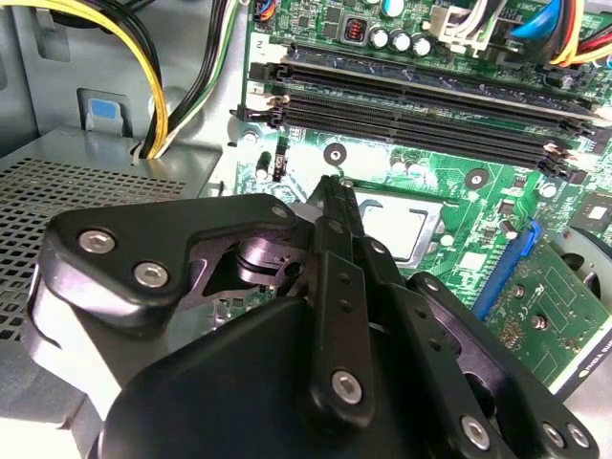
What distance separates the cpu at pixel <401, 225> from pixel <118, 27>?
Approximately 15.8 centimetres
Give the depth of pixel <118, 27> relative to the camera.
Approximately 12.0 centimetres
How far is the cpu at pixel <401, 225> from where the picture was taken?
Approximately 21.0 centimetres
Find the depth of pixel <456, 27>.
Approximately 13.7 centimetres
